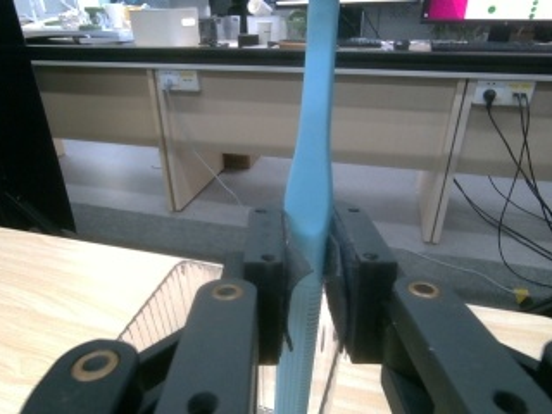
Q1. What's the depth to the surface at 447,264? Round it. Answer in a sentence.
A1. That's 1.5 meters.

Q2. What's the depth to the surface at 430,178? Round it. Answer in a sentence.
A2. That's 1.6 meters.

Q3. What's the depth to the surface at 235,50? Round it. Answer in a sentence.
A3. That's 1.0 meters.

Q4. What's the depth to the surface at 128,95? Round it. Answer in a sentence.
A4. That's 1.6 meters.

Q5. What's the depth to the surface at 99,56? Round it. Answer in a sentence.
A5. That's 1.1 meters.

